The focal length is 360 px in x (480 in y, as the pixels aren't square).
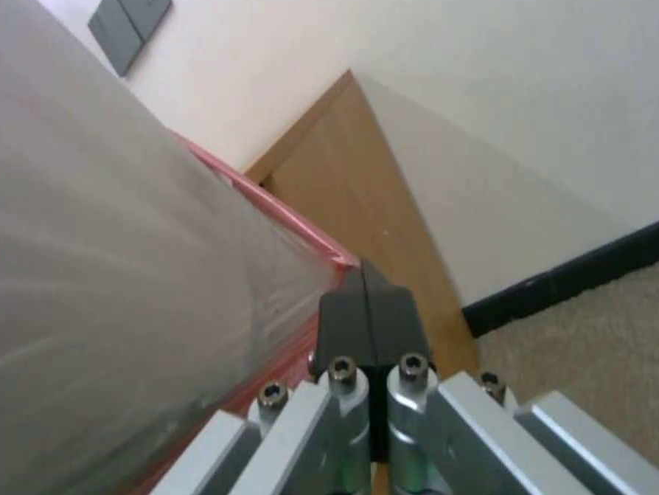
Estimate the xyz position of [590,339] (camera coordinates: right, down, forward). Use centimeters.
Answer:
(38.7, 10.3, 52.1)

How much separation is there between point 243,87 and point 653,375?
0.68 m

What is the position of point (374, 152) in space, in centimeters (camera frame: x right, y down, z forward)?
(6.8, -10.7, 53.6)

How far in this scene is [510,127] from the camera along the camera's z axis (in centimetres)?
53.2

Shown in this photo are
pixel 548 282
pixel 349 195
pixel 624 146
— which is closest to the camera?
pixel 349 195

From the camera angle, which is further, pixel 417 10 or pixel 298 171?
pixel 417 10

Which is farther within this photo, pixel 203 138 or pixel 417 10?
pixel 203 138

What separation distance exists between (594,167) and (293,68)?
48.0 centimetres

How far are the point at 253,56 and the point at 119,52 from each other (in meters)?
0.28

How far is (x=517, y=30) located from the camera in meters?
0.48

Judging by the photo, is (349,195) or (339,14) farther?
(339,14)

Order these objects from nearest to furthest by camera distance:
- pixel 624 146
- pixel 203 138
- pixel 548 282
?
pixel 624 146, pixel 548 282, pixel 203 138

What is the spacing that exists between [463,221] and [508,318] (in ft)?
0.53

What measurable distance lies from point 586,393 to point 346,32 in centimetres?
51.9

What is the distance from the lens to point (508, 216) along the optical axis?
0.58 meters

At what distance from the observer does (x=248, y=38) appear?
60.3 centimetres

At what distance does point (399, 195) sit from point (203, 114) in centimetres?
39.2

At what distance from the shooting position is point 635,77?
0.46 metres

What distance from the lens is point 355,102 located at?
0.54 meters

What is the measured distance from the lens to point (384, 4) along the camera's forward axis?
521 millimetres

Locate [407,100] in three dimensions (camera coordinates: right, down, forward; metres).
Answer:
(0.123, -0.174, 0.564)

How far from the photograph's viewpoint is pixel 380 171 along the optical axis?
20.97 inches

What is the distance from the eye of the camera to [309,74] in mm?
595
